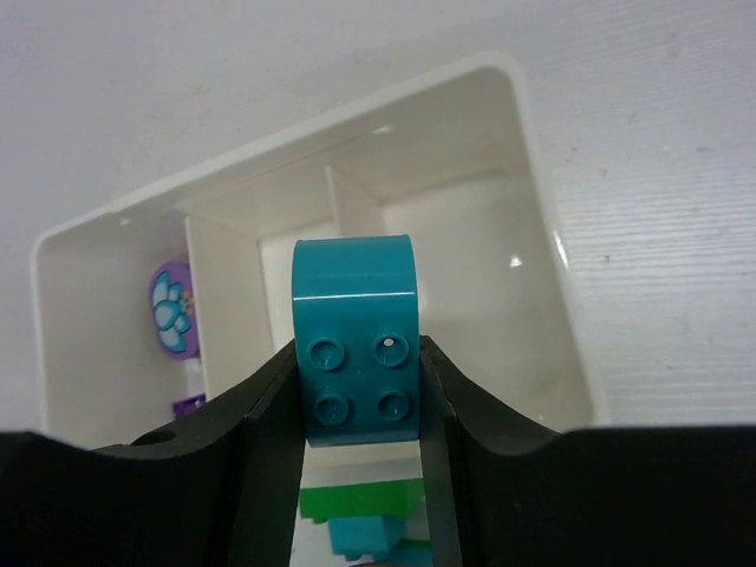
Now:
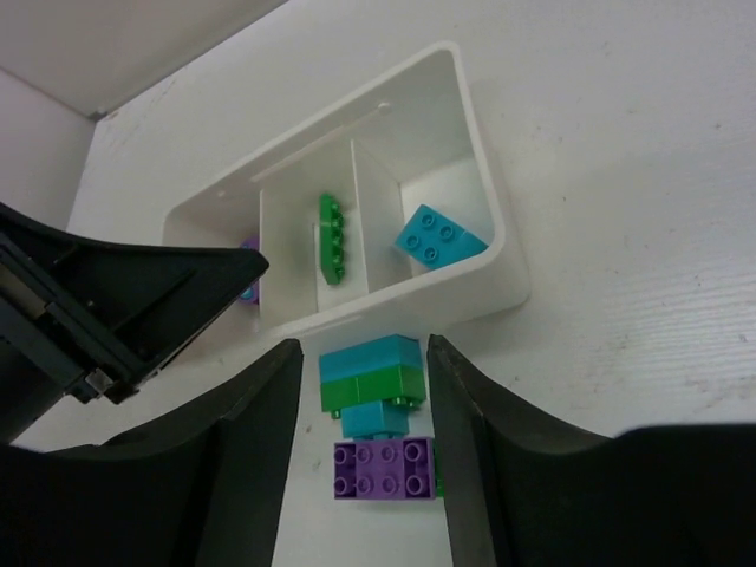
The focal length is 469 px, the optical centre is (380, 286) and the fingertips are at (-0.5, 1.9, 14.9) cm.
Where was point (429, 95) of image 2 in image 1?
[450, 118]
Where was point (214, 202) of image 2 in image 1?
[115, 229]
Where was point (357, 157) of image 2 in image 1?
[336, 189]
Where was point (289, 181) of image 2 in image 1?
[232, 206]
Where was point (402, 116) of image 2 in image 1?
[404, 139]
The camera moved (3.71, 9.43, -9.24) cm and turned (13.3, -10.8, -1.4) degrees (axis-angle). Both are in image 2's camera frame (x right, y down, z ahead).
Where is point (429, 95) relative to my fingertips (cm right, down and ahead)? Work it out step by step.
Match in image 1: (450, 118)
Lens distortion: small
Corrected for the turn = (450, 118) rotated by (-13.3, 10.8, 1.4) degrees = (541, 231)
Disparity in y = 231 − 95 = 136 px
Pixels from centre = 231 − 286 = -55 px
Depth = (focal length × move down − pixels from centre × move ahead) ÷ disparity = (469 × 9.43 − (-55) × (-9.24)) ÷ 136 = (4422.67 − 508.2) ÷ 136 = 3914.47 ÷ 136 = 28.8 cm
Right of the camera ≈ 3.0 cm
Down from the camera ≈ -11.9 cm
From the fingertips = (right, down, depth) − fingertips = (3.0, -11.9, 28.8) − (-0.5, 1.9, 14.9) = (3.5, -13.8, 13.9) cm
If I closed now, would that point be between the fingertips? no
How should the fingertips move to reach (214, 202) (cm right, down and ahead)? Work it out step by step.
Match in image 1: (115, 229)
Lens distortion: small
Corrected for the turn = (115, 229) rotated by (-13.3, 10.8, 1.4) degrees = (222, 334)
Disparity in y = 334 − 202 = 132 px
Pixels from centre = 334 − 286 = 48 px
Depth = (focal length × move down − pixels from centre × move ahead) ÷ disparity = (469 × 9.43 − 48 × (-9.24)) ÷ 132 = (4422.67 − (-443.52)) ÷ 132 = 4866.19 ÷ 132 = 36.9 cm
Right of the camera = (x − centre x) × depth ÷ focal length = (214 − 380) × 36.9 ÷ 469 = -13.1 cm
Down from the camera = (y − centre y) × depth ÷ focal length = (202 − 286) × 36.9 ÷ 469 = -6.6 cm
From the fingertips = (right, down, depth) − fingertips = (-13.1, -6.6, 36.9) − (-0.5, 1.9, 14.9) = (-12.6, -8.5, 22.0) cm
If I closed now, would that point be between the fingertips? no
